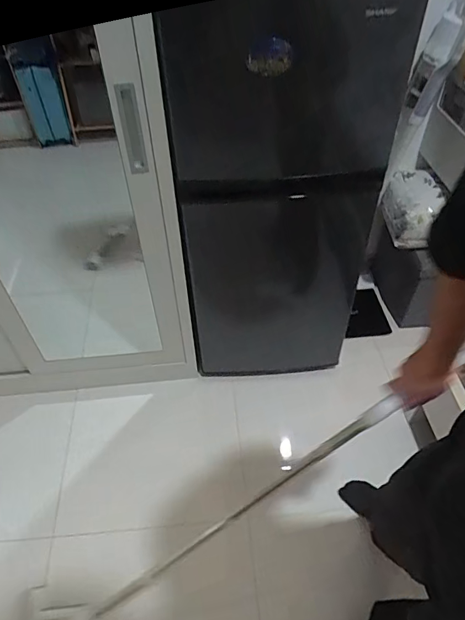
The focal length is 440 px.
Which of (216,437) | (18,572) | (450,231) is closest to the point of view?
(450,231)

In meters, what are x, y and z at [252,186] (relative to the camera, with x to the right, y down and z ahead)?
(0.048, -0.296, 1.056)

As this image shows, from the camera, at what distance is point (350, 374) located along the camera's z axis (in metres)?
1.667

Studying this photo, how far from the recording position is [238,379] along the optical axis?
166.0 centimetres

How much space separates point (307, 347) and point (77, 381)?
0.890 m

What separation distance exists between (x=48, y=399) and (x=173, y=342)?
22.15 inches

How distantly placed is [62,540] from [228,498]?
0.519m

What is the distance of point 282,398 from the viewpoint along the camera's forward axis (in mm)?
1649

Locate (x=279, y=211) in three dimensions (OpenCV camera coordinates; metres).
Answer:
(0.127, -0.265, 1.187)

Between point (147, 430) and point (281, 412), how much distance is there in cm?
49.2

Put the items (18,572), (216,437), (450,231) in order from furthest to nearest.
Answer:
(216,437) > (18,572) > (450,231)

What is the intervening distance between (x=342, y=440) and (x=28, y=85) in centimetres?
255.8

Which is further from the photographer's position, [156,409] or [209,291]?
[156,409]

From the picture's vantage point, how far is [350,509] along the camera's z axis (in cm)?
135.9

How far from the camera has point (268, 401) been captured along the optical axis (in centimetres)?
164.4

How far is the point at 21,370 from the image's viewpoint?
1.594 m

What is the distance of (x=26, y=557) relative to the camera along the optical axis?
1.311m

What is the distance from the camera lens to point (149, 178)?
3.642ft

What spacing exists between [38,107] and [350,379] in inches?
88.25

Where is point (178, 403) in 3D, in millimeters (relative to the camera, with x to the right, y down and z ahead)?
(-201, 347, 1639)

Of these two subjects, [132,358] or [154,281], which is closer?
[154,281]

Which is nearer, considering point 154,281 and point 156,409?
point 154,281

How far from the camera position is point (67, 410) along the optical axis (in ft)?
5.368
